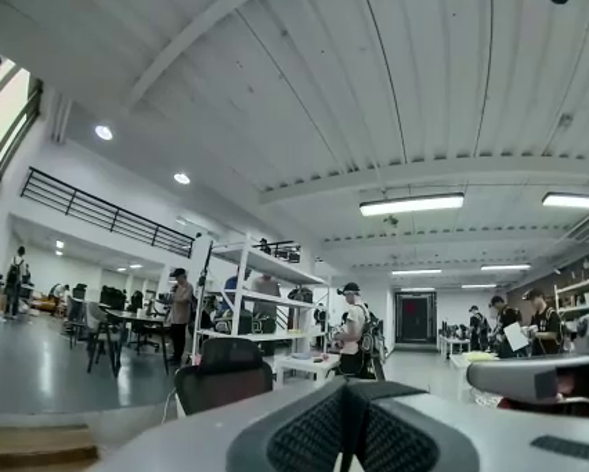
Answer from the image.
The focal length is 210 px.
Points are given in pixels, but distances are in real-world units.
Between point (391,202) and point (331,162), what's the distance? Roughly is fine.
Approximately 81cm
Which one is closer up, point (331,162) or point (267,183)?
Point (331,162)
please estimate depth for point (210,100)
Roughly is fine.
Approximately 174cm
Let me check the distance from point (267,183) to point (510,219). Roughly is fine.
Approximately 384cm
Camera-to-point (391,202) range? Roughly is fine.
Approximately 218cm
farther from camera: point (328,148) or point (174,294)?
Point (174,294)
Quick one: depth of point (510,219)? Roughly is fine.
Approximately 232cm
